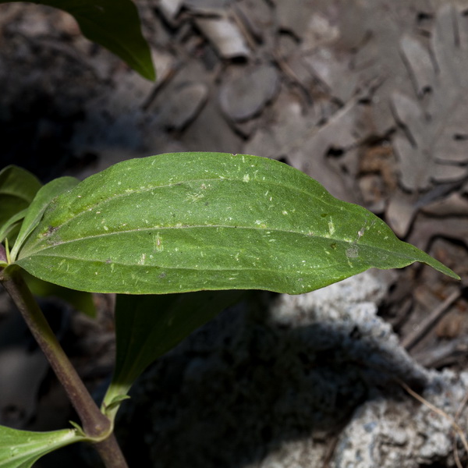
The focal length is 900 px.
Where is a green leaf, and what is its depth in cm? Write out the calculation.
Pixel: (208, 231)
Edge pixels: (37, 228), (455, 274)
Apparent size = sqrt((455 - 37)^2 + (274 - 228)^2) = 421 px
True size ≈ 8.5 cm
Distance = focal length * true size / apparent size = 900 * 8.5 / 421 = 18.2 cm
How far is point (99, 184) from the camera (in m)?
0.19
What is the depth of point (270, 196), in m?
0.18
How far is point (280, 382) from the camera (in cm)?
25.7
